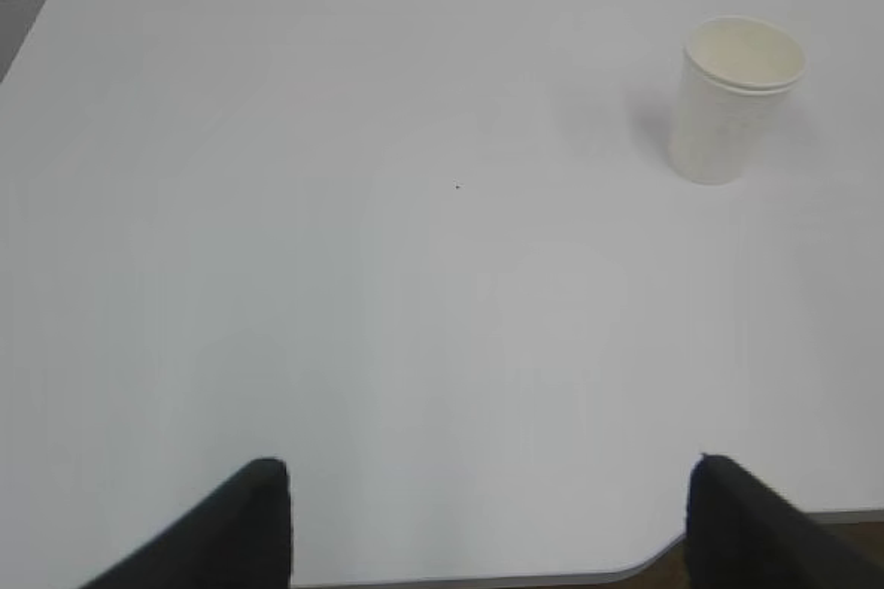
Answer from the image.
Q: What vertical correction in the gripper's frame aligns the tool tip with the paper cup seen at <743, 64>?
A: up by 5.5 centimeters
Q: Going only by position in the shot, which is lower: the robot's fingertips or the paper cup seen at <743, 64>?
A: the robot's fingertips
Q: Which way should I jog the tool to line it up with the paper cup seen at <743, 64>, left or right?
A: right
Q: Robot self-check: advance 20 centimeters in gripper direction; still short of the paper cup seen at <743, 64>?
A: yep
